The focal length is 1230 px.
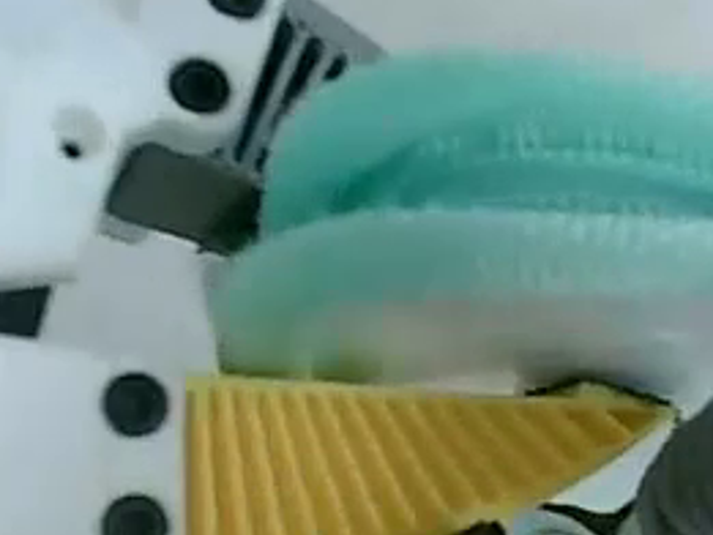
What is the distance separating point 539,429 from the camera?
143 mm

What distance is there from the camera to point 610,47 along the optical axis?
32.6 centimetres

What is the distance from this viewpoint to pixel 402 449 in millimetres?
137

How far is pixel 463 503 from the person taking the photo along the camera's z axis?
137mm

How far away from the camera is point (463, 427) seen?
140 mm
